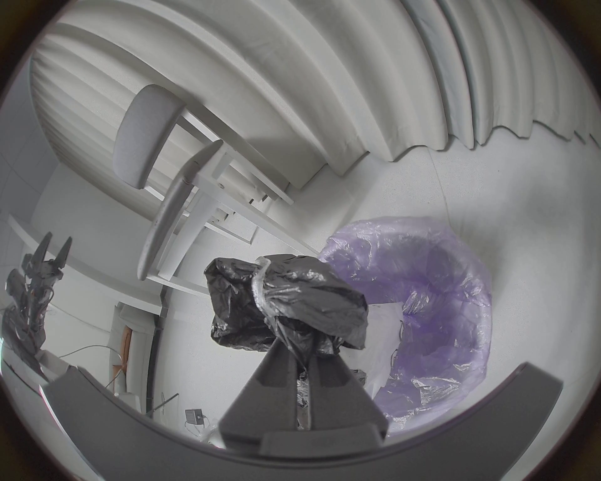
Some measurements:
- the spot at x=336, y=147 observed depth: 53.5 cm.
- depth at the spot at x=321, y=181: 70.4 cm.
- the spot at x=217, y=146 camera distance: 39.7 cm.
- camera range to the spot at x=292, y=219: 72.4 cm.
- greater camera distance (the spot at x=402, y=111, the spot at x=331, y=127): The spot at x=331, y=127.
- the spot at x=299, y=212 camera range: 71.3 cm.
